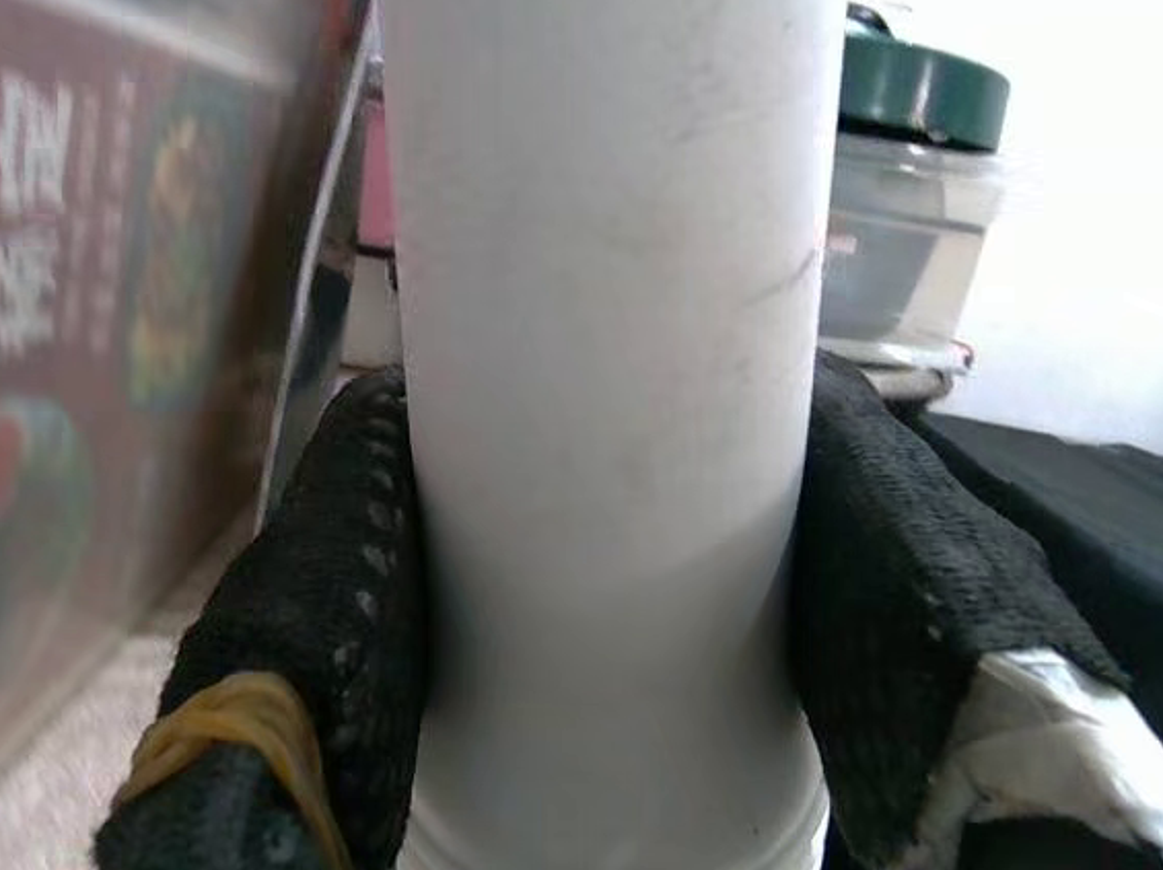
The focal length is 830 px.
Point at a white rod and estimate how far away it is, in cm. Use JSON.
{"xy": [614, 58], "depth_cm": 5.6}
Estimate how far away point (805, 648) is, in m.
0.072
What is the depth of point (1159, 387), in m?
0.865
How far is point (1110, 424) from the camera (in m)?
0.875
